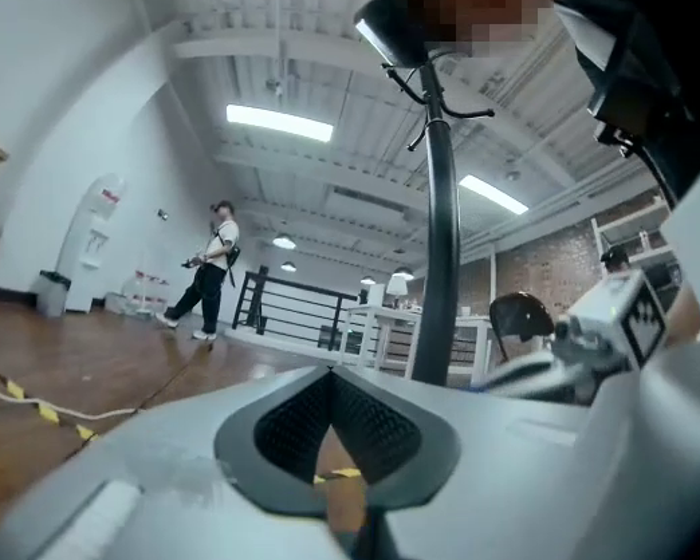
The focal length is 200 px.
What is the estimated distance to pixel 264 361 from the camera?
6.900 ft

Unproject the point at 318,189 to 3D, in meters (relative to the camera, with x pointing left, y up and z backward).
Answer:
(0.570, 1.710, -3.560)

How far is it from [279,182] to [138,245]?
2684mm

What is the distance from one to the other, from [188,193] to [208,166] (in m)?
0.60

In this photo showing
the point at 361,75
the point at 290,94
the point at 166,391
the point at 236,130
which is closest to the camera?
the point at 166,391

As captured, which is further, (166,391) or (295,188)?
(295,188)

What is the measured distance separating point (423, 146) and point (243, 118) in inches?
87.38

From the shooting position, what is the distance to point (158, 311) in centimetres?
218.6

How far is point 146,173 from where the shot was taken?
1420mm

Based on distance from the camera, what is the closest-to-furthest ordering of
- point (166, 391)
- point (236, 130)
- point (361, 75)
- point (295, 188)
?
point (166, 391), point (361, 75), point (236, 130), point (295, 188)

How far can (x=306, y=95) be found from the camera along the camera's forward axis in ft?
5.97

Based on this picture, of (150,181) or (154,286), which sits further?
(154,286)

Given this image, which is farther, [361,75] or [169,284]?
[169,284]

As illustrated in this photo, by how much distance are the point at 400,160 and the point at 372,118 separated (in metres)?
0.75

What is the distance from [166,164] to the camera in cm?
165.2

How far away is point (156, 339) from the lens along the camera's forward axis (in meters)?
1.27

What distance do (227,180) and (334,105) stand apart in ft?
8.23

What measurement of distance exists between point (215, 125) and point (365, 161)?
240.8cm

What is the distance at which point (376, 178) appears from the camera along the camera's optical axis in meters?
3.05

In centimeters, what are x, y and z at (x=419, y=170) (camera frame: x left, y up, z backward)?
(-105.0, 158.2, -270.4)

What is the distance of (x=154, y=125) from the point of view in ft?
4.01

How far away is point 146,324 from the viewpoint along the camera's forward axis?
148.6 centimetres

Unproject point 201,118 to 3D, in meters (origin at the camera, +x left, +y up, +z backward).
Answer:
(1.971, 2.204, -1.824)
